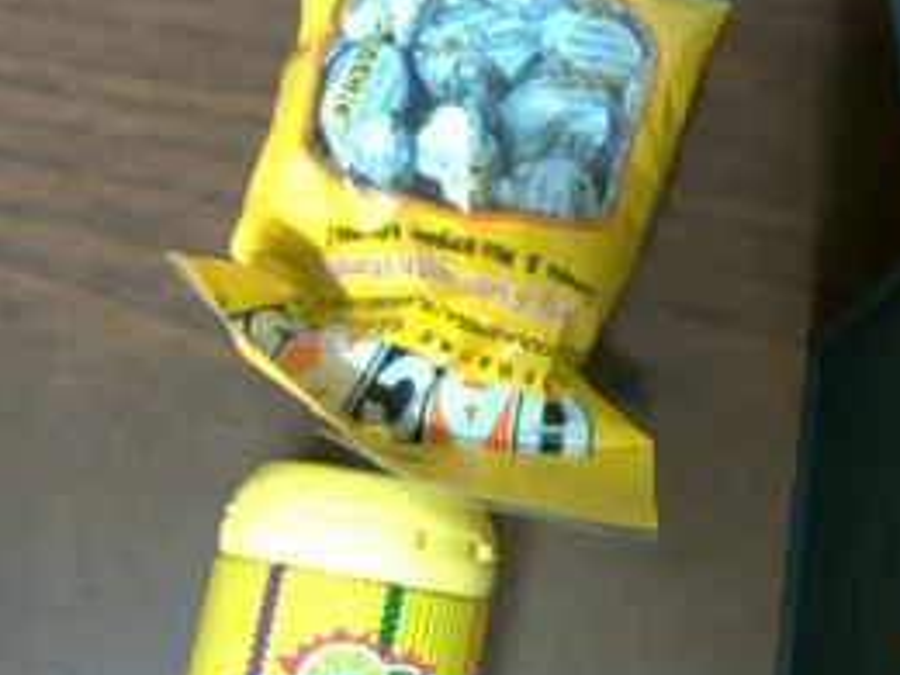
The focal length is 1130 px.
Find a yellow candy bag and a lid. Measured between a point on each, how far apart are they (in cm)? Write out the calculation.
Yellow candy bag: at (500, 60), depth: about 26.3 cm
Lid: at (361, 524), depth: about 21.3 cm
Offset in the image plane: about 10.4 cm
Depth offset = 26.3 - 21.3 = 5.0 cm
Straight-line distance = sqrt(offset in the image plane^2 + depth offset^2) = sqrt(10.4^2 + 5.0^2) = 11.5 cm
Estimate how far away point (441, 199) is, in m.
0.25
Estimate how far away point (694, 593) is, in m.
0.27
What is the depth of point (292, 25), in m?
0.29
